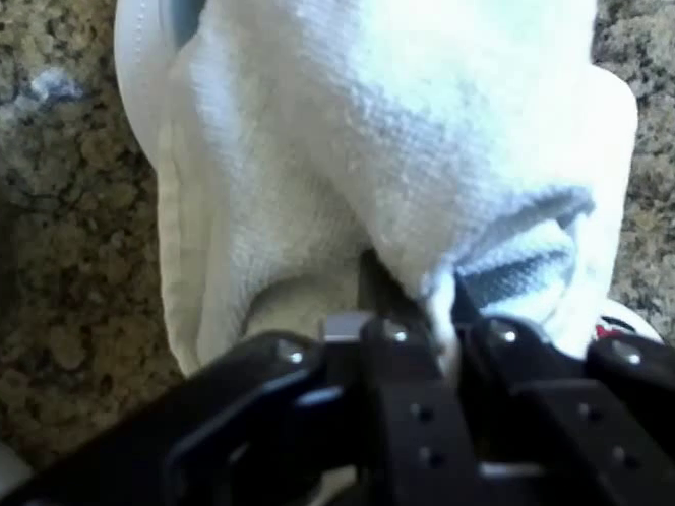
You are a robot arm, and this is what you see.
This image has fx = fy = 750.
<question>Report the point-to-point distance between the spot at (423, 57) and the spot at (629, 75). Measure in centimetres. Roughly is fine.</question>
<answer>22 centimeters.</answer>
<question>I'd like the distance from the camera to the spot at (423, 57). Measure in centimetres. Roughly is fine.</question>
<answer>14 centimeters.</answer>
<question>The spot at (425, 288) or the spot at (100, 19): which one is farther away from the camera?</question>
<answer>The spot at (100, 19).</answer>
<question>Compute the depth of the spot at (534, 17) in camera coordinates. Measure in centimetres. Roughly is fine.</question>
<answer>14 centimeters.</answer>
